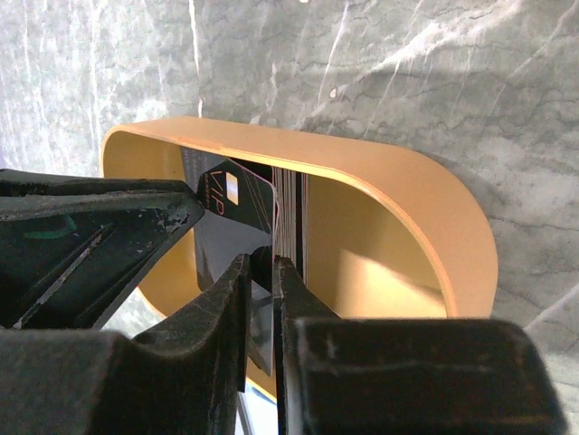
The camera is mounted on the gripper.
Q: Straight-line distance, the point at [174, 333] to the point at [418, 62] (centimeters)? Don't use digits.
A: Ten centimetres
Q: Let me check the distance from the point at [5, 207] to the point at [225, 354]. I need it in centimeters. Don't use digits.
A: Ten centimetres
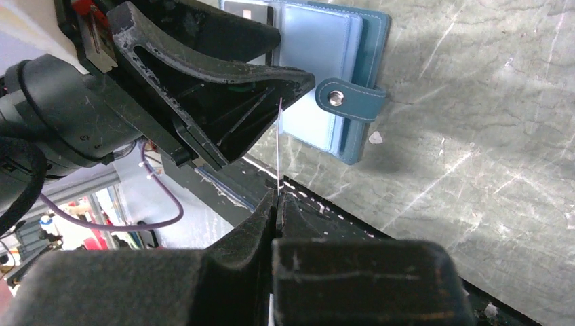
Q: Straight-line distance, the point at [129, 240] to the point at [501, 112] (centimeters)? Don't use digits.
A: Eighty-nine centimetres
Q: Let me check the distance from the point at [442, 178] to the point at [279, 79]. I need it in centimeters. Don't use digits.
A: Twelve centimetres
